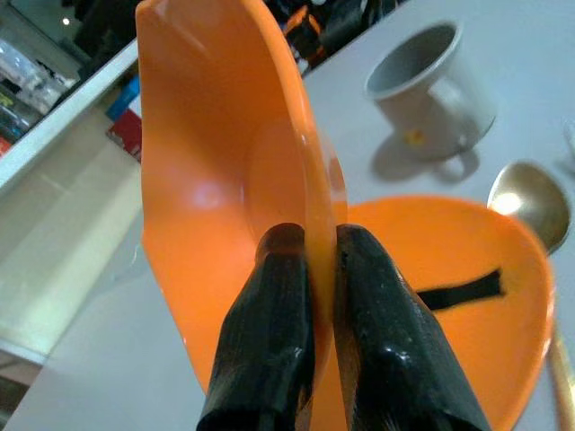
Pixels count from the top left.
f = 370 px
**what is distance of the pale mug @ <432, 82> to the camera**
About 25.7 cm

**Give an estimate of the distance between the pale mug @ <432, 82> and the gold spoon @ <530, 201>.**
About 10.4 cm

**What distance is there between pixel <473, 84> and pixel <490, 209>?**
About 11.0 cm

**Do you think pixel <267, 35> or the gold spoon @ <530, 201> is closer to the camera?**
Pixel <267, 35>

